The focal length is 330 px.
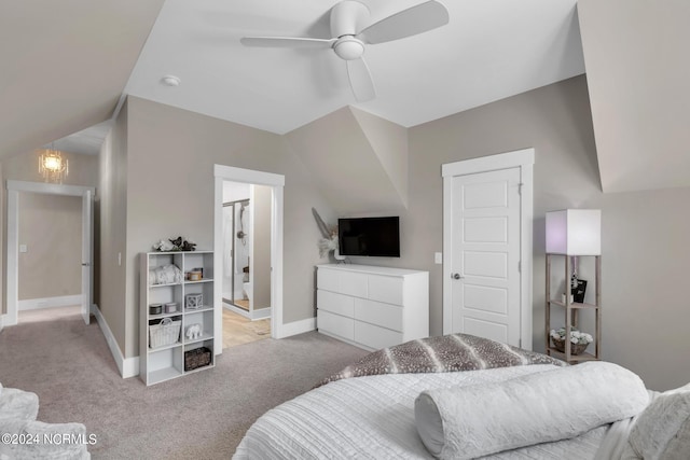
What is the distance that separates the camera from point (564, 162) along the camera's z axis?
2.78 meters

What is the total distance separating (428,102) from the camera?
127 inches

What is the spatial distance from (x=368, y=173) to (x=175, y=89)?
83.8 inches

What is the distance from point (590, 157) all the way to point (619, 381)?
2.10 m

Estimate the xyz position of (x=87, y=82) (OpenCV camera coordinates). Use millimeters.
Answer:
(-1973, -1133, 2510)

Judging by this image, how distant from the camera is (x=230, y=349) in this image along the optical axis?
3.75 metres

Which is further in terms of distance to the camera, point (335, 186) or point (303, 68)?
point (335, 186)

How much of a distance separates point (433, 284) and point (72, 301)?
6199mm

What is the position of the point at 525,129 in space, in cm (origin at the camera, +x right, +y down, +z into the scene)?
(165, -92, 299)

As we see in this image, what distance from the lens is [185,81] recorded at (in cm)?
276

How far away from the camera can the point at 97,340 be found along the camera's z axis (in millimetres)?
3975

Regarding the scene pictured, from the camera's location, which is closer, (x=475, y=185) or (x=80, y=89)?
(x=80, y=89)

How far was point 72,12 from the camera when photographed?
1631 mm

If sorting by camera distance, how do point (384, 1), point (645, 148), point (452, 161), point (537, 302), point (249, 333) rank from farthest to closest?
point (249, 333)
point (452, 161)
point (537, 302)
point (645, 148)
point (384, 1)

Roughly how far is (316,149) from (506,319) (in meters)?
2.81

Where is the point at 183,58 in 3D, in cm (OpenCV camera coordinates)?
(-119, -127, 242)

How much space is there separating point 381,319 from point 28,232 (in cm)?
592

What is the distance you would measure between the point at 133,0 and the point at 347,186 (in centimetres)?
283

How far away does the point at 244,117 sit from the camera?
3.62 meters

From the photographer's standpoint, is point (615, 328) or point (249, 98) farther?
point (249, 98)

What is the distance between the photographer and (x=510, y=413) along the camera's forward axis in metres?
1.01

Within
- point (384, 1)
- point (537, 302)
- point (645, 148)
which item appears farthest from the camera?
point (537, 302)

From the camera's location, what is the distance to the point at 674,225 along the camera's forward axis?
234cm
